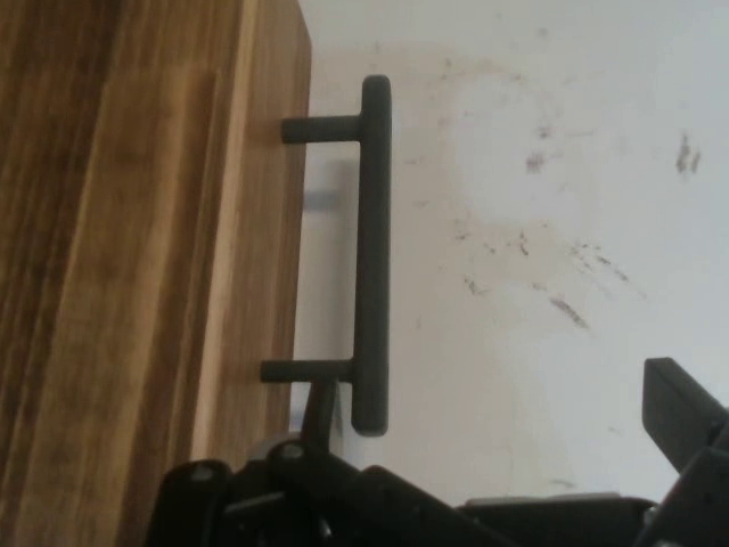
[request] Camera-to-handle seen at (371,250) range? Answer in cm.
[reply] 32.6 cm
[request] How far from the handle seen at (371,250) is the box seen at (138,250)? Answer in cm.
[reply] 11.2 cm
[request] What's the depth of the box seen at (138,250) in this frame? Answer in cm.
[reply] 25.4 cm
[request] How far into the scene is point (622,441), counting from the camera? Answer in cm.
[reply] 33.3 cm
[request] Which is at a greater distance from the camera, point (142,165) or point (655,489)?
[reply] point (655,489)
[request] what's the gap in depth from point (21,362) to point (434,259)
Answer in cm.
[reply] 14.0 cm
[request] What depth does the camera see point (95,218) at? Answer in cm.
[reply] 26.2 cm
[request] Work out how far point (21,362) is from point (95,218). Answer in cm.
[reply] 5.8 cm
